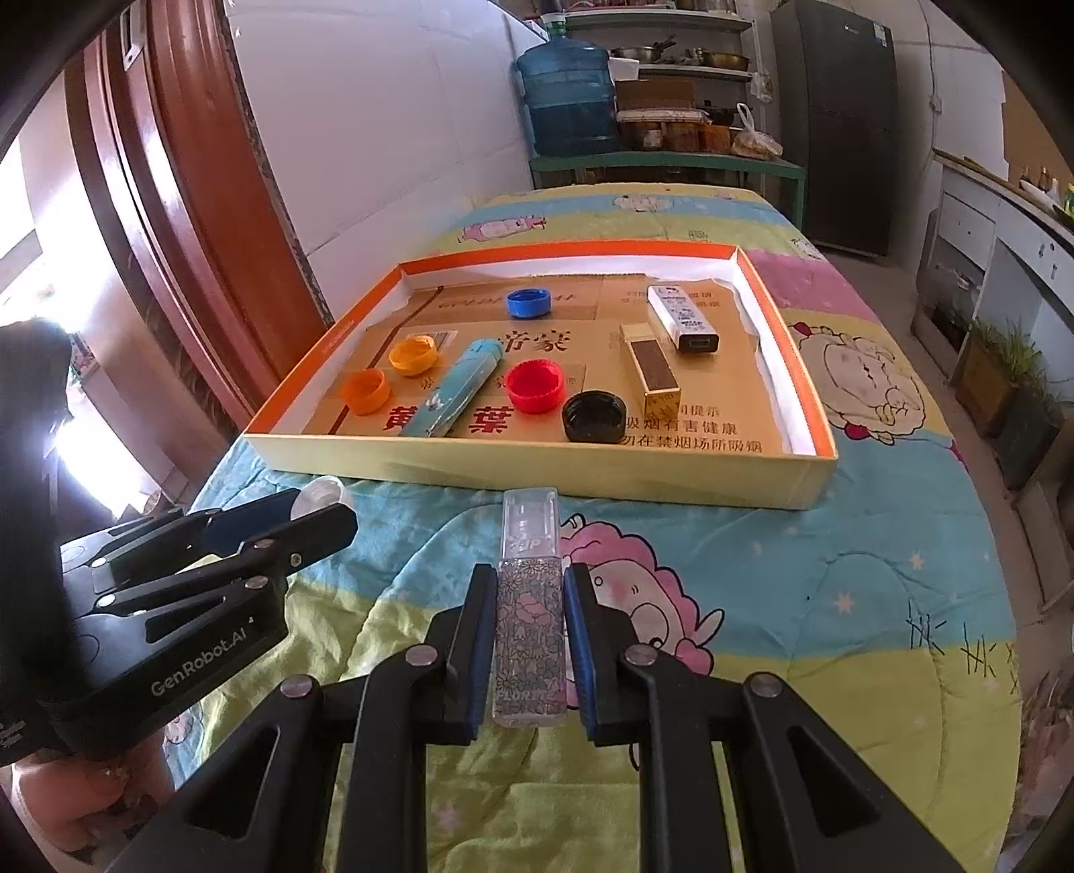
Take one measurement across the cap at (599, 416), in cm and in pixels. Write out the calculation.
True size ≈ 3.0 cm
Edges: (562, 414), (625, 418)
Size in the image = √((625 - 562)² + (418 - 414)²) = 63 px
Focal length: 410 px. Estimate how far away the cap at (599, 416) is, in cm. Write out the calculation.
Depth = focal length × true size / size in the image = 410 × 3.0 / 63 = 19.5 cm
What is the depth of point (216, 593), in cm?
8.2
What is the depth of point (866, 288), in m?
1.249
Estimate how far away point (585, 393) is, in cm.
19.8
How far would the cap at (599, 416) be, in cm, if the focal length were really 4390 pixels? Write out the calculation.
Depth = focal length × true size / size in the image = 4390 × 3.0 / 63 = 209.0 cm
